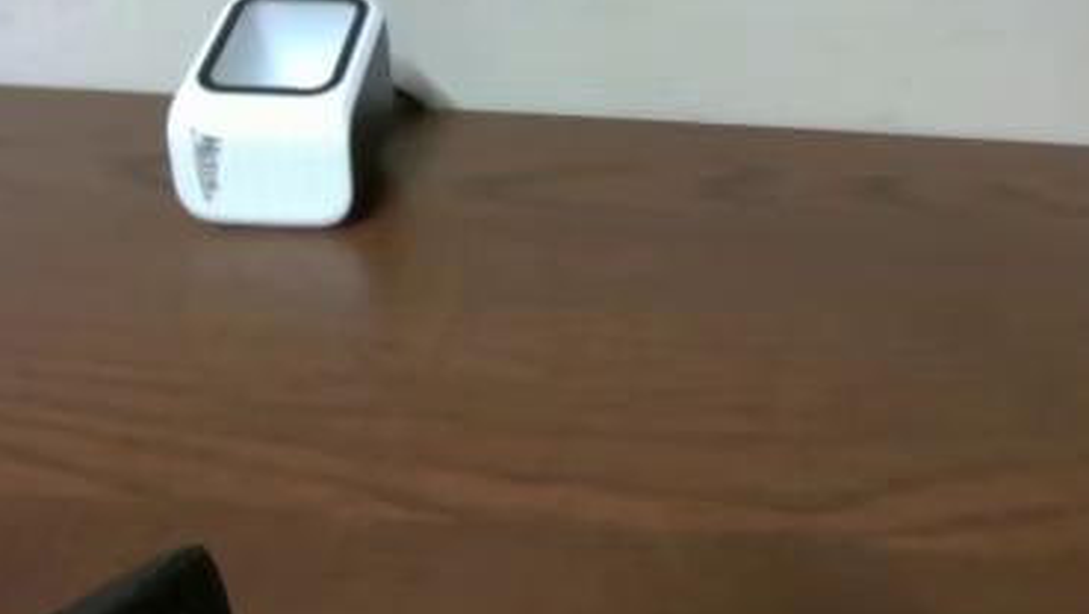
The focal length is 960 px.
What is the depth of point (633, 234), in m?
0.487
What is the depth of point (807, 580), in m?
0.303
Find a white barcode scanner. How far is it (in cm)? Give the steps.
Pixel: (290, 69)
Endpoints: (173, 102), (358, 111)
Size in the image = √((358 - 173)² + (111 - 102)²) = 185 px
True size ≈ 8.8 cm
Depth = focal length × true size / size in the image = 960 × 8.8 / 185 = 45.7 cm
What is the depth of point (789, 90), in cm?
60.2
